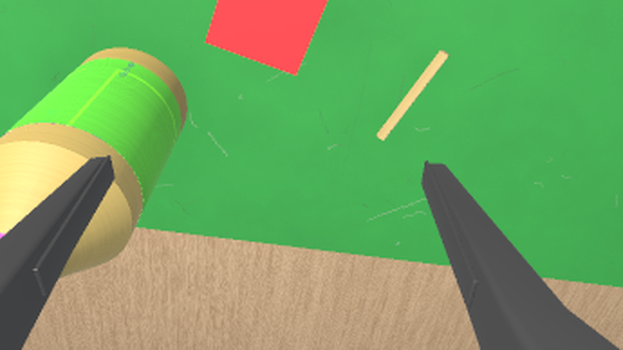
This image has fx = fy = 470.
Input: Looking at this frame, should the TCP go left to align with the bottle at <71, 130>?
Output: yes
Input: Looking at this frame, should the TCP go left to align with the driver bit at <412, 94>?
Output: no
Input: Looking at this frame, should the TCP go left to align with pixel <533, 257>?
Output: no
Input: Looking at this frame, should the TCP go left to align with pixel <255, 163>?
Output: yes
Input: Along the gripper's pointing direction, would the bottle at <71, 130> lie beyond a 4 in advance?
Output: no
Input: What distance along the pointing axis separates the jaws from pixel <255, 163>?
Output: 15 cm along the approach axis.
